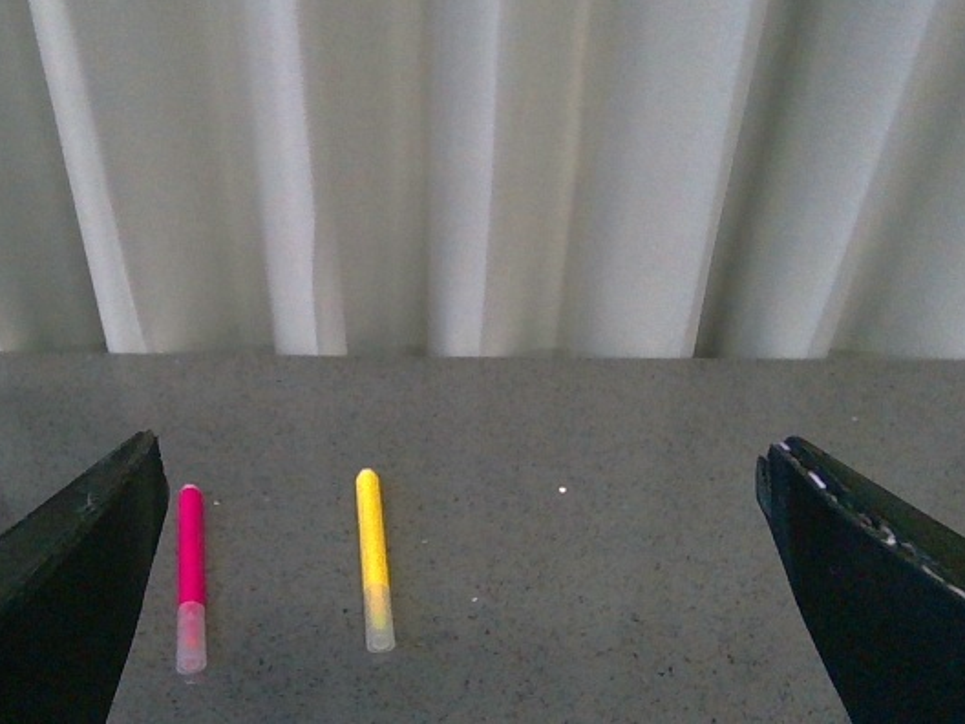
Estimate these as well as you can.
side-to-side offset of the yellow marker at (373, 545) from fingertips
[A] 20mm to the right
[B] 20mm to the left
B
Give me the side offset to the pink pen at (190, 540), measured from the fingertips.
[A] 135mm to the right
[B] 135mm to the left
B
wrist view, how much up or down to line the jaws with the pink pen at (190, 540)?
[A] 293mm down
[B] 293mm up
A
